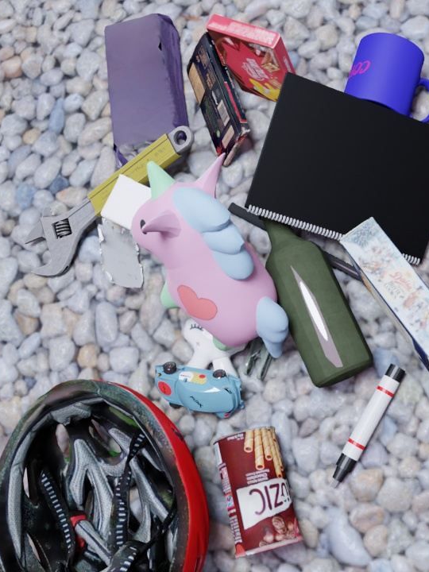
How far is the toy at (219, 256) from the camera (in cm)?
74.0
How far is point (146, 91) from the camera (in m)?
0.90
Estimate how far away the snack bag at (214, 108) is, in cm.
90.1
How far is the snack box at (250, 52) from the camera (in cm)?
85.8
